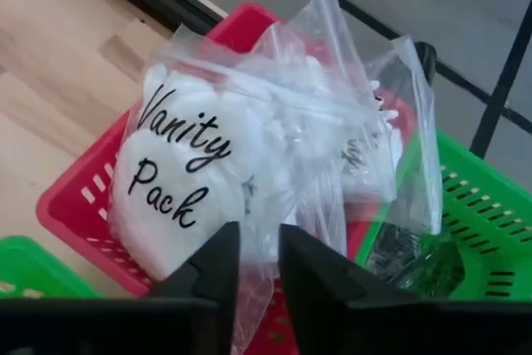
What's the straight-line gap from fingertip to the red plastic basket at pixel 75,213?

73 millimetres

